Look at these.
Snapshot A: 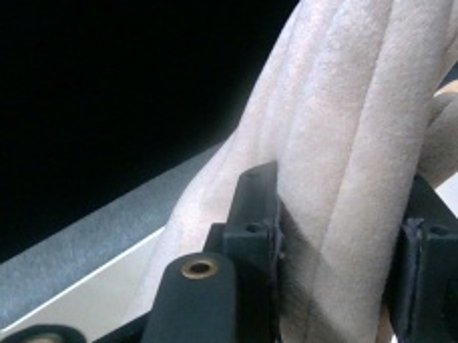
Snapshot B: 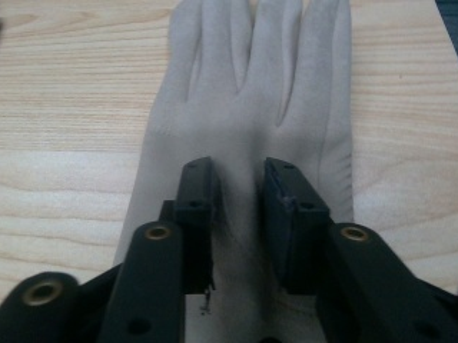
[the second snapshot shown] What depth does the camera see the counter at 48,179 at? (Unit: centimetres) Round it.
Approx. 13 cm
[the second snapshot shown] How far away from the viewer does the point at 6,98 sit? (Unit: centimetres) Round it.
Approx. 15 cm
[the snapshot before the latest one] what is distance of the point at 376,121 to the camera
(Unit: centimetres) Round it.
Approx. 8 cm
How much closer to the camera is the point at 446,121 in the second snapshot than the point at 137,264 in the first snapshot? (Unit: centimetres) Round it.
14 cm
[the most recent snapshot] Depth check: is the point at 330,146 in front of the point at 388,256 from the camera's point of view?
No
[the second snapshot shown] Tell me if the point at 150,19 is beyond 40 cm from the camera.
No
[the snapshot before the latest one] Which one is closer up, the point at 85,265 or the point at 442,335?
The point at 442,335
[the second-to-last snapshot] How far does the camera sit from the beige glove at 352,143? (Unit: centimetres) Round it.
Approx. 8 cm
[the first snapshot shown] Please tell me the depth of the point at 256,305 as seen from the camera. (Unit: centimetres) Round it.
Approx. 8 cm
